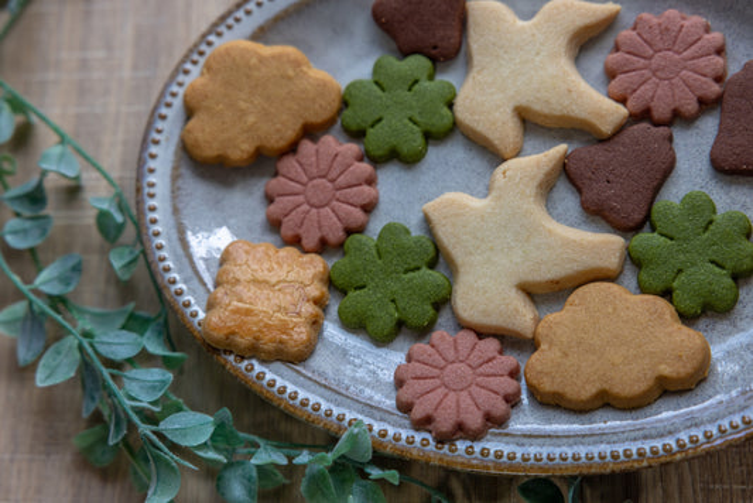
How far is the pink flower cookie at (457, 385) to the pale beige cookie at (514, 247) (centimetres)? 4.6 cm.
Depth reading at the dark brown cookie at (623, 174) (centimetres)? 36.1 cm.
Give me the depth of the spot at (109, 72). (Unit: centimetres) 43.5 cm.
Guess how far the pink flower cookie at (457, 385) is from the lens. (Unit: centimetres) 34.8 cm.
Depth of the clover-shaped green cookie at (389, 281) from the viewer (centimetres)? 36.5 cm.
